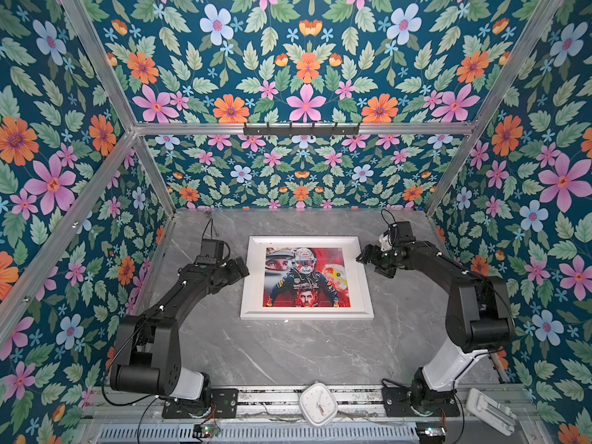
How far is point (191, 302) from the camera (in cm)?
56.7
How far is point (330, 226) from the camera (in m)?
1.175
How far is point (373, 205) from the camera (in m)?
1.244
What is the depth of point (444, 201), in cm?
116.8
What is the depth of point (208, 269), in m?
0.654
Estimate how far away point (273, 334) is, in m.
0.877
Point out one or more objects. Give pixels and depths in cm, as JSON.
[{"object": "white plastic holder", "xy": [479, 404], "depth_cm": 72.8}]
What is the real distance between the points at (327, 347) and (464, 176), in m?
0.821
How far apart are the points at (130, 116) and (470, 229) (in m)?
1.267
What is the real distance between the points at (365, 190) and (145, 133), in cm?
88.5
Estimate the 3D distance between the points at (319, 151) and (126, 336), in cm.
86.1
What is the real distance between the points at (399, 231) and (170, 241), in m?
0.883
